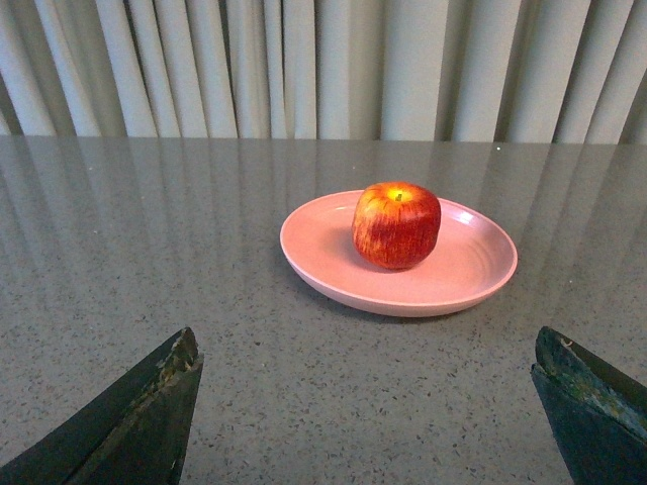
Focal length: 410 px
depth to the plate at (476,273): 33.0cm.
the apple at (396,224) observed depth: 29.9cm.
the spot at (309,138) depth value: 71.7cm.
